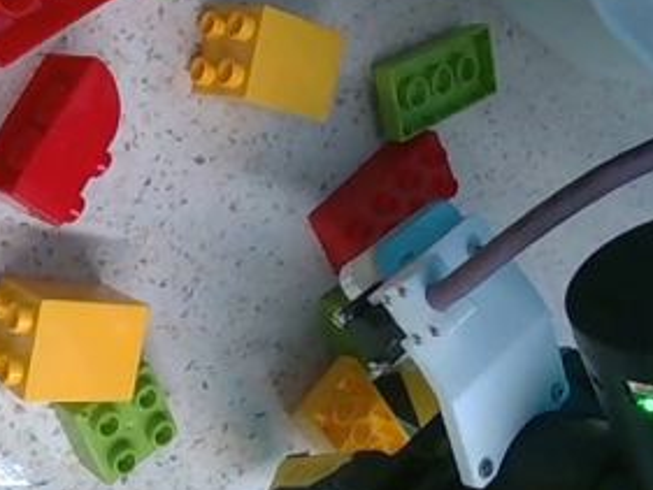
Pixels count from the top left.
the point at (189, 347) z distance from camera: 337 millimetres
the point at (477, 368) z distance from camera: 281 millimetres
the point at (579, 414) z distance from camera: 300 millimetres
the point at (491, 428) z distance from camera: 285 millimetres
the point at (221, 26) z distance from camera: 303 millimetres
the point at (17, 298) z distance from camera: 267 millimetres
